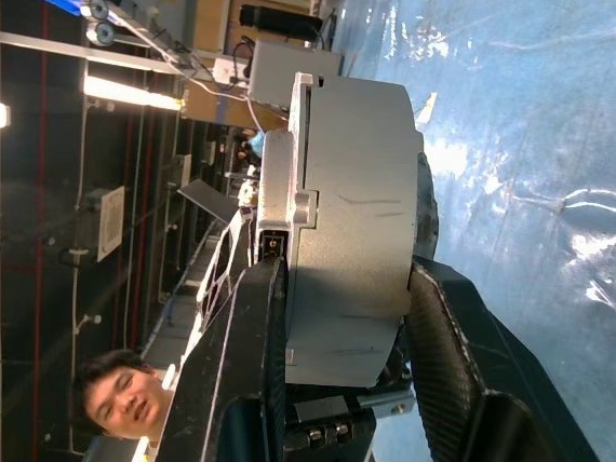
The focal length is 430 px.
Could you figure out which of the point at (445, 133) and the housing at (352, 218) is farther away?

the point at (445, 133)

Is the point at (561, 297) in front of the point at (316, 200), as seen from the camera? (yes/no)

no

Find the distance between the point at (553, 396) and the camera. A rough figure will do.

0.06 meters

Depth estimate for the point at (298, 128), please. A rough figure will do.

0.09 meters

